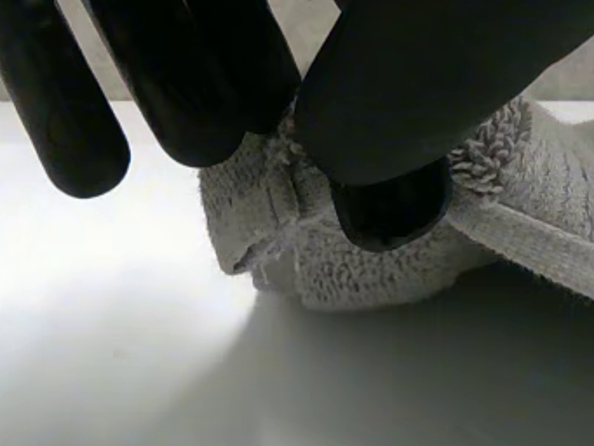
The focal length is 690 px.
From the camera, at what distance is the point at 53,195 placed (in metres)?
0.403

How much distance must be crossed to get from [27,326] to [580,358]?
0.212m

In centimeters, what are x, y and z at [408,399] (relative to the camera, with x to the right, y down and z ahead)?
(3.7, 5.9, 23.4)

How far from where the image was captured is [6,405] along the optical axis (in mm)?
229

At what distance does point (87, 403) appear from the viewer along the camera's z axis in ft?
0.757

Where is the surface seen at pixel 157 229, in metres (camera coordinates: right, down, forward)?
(-0.073, 0.003, 0.360)

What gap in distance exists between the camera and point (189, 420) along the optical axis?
0.731 feet

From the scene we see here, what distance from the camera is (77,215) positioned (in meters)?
0.377

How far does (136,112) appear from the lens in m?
0.612

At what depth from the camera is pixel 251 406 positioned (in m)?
0.229

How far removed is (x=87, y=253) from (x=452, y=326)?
17.5 centimetres

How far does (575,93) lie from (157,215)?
513 millimetres

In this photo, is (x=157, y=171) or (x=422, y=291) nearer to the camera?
(x=422, y=291)

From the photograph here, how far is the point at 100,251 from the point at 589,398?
222 mm

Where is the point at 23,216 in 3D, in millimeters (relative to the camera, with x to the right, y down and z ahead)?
(-151, -4, 375)

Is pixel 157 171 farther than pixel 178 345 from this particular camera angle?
Yes

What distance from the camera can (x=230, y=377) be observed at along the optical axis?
24.4 cm

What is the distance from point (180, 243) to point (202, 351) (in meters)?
0.096

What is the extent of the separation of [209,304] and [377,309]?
0.227ft

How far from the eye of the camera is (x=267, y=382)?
0.791ft
